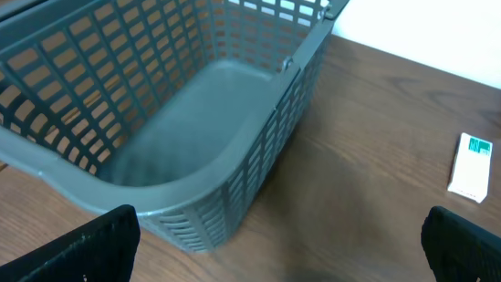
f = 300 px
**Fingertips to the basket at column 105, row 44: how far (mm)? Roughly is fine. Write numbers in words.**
four hundred fifteen millimetres

